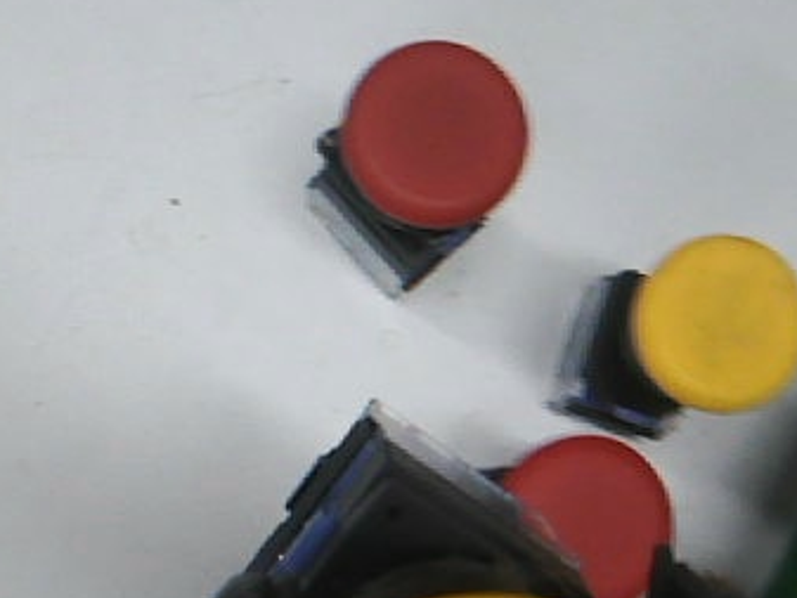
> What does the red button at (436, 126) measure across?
My estimate is 3.6cm.
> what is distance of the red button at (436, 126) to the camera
Looks like 22.9cm.
